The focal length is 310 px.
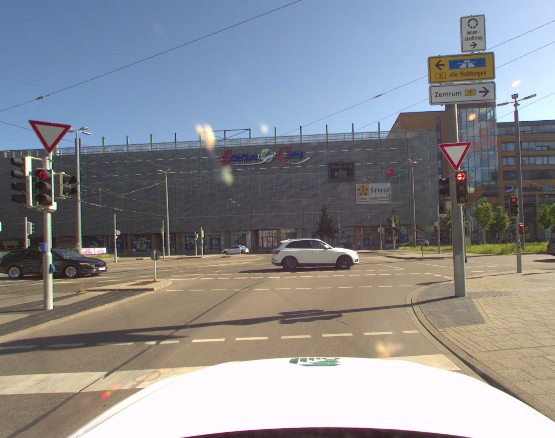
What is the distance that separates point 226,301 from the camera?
806 cm

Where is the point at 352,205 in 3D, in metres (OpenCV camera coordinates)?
(15.29, -2.75, 61.37)

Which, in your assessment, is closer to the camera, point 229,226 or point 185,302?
point 185,302

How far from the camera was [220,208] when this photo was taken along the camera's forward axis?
66.1m

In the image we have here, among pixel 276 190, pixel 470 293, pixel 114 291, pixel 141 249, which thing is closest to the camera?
pixel 470 293

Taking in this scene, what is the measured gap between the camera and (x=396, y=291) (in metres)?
8.83

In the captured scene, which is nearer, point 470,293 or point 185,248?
point 470,293

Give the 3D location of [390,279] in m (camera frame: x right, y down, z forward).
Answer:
(4.34, 2.28, 11.25)

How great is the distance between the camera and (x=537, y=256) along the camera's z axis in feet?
62.5

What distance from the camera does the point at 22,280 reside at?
15808 millimetres

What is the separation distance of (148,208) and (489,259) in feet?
213

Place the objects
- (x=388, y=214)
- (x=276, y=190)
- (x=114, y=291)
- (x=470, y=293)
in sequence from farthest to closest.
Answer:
1. (x=276, y=190)
2. (x=388, y=214)
3. (x=114, y=291)
4. (x=470, y=293)

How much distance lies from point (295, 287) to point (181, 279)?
218 inches

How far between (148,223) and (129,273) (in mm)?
54194

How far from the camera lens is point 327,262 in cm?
1545

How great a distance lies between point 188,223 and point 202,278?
55.6 metres

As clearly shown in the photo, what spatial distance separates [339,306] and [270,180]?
64378 mm

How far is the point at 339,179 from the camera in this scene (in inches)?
2435

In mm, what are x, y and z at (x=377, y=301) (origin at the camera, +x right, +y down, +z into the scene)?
(2546, 2061, 7478)

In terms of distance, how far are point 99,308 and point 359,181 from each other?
5848 cm

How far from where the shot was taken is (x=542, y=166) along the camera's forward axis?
61632mm

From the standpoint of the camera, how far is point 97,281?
13.6 meters

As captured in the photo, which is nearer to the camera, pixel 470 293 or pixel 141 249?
pixel 470 293
